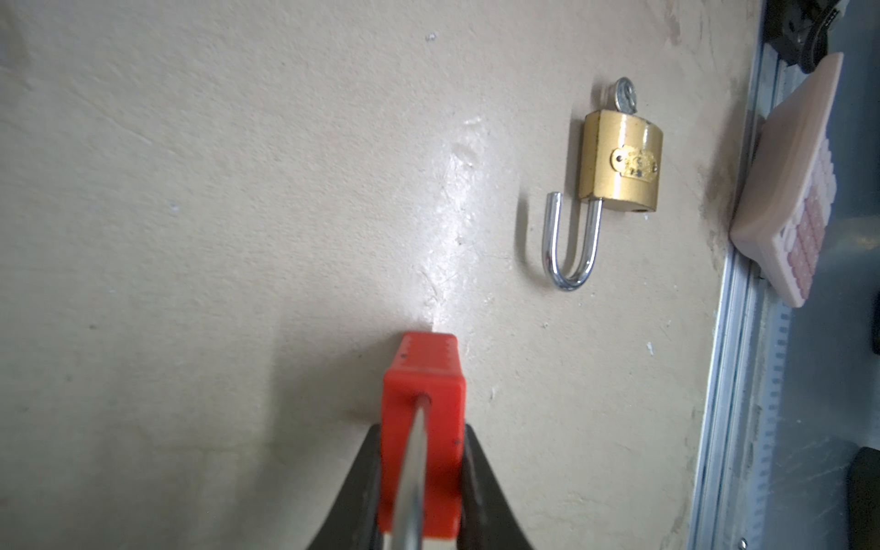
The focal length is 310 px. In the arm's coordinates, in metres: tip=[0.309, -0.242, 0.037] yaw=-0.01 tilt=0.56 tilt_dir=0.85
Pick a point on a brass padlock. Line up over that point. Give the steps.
Brass padlock: at (621, 140)
Where the gripper would land: (420, 443)
Error right in the picture ≈ 0.113 m
Error up in the picture ≈ 0.104 m
Picture right, in the arm's axes = (cos(yaw), sin(yaw)) = (cos(-0.01), sin(-0.01)) = (1.000, -0.010)
Picture up, in the arm's axes = (-sin(yaw), cos(yaw)) = (0.010, 1.000)
Move = error right * picture right + error up * picture up = 0.113 * (1.000, -0.010) + 0.104 * (0.010, 1.000) = (0.114, 0.103) m
New position = tip + move = (0.309, -0.242) + (0.114, 0.103) = (0.423, -0.139) m
Length of the move = sqrt(0.114^2 + 0.103^2) = 0.154 m
Lined up before the move (within 0.02 m)? 0.154 >= 0.02, so no
